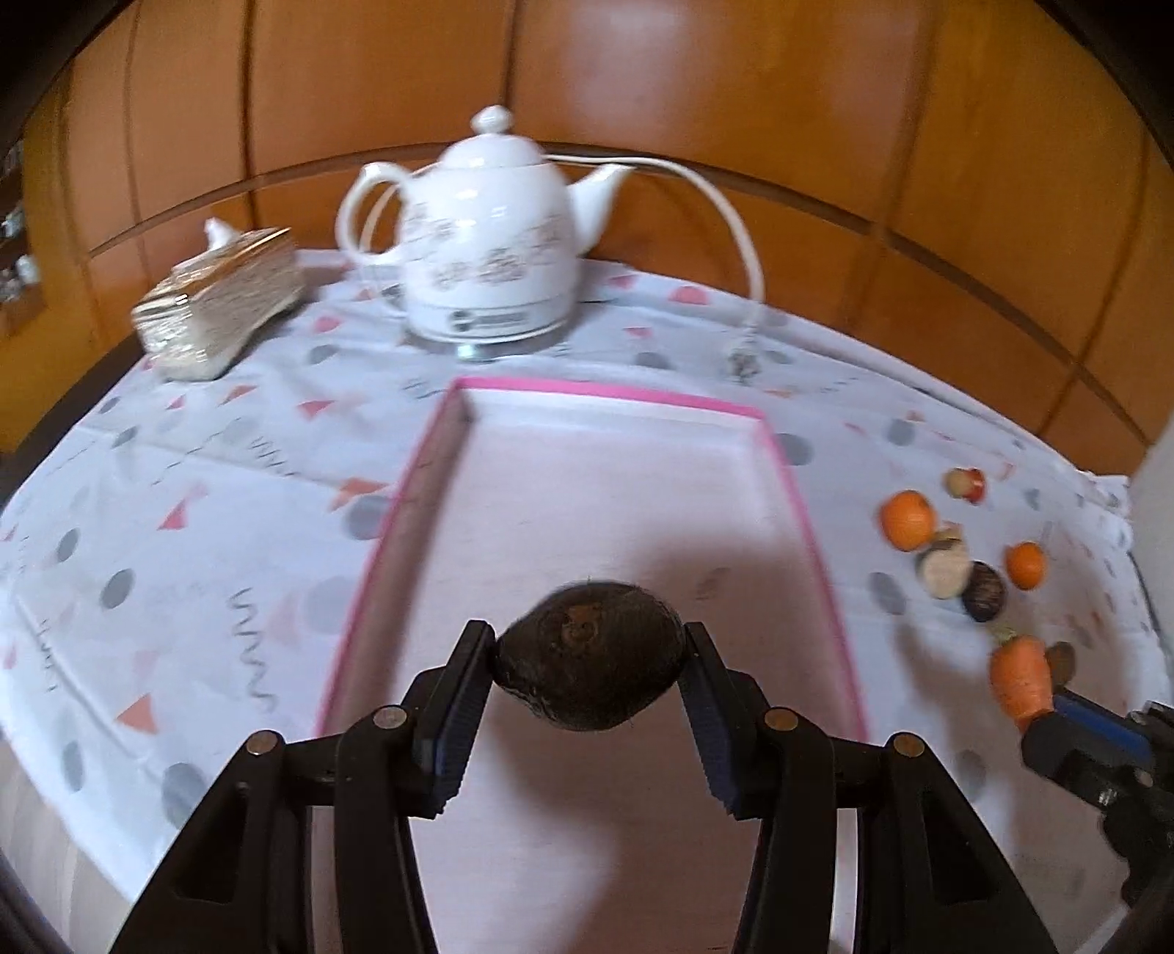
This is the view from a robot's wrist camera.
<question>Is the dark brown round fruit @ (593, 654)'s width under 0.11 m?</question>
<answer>Yep</answer>
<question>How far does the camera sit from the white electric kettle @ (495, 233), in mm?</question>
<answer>263 mm</answer>
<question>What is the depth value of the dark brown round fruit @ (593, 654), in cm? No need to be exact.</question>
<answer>10 cm</answer>
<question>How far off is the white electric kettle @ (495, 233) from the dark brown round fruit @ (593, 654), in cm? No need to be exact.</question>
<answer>28 cm</answer>
